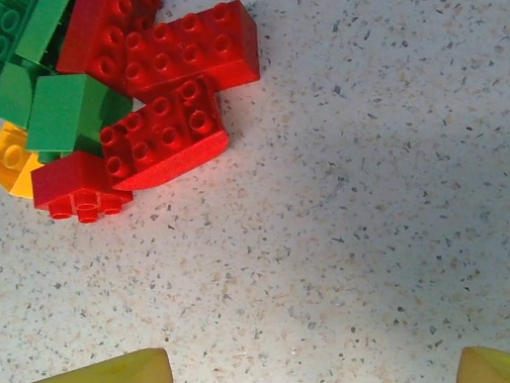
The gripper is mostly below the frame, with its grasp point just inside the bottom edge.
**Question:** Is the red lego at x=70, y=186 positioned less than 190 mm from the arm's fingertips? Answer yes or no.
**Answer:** yes

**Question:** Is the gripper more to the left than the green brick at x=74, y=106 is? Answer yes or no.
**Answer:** no

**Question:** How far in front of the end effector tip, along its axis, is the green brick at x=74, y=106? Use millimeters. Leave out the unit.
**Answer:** 119

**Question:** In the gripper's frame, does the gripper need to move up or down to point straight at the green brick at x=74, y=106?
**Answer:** up

